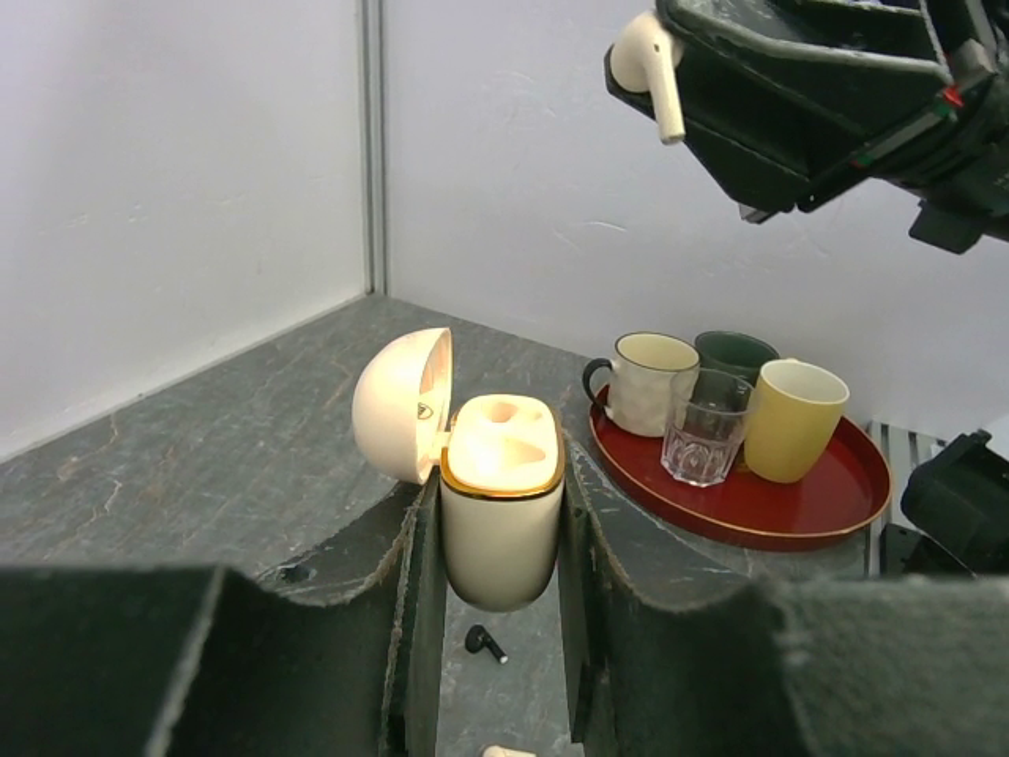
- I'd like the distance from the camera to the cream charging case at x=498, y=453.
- Roughly 0.112 meters
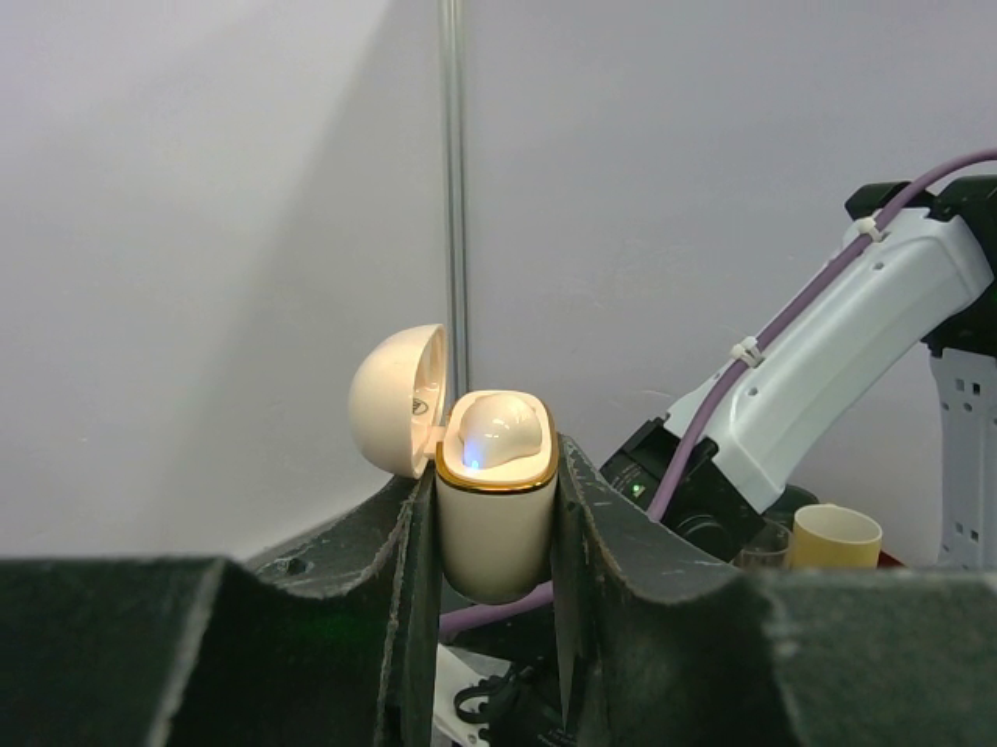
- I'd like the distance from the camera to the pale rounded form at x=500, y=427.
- Roughly 0.110 meters
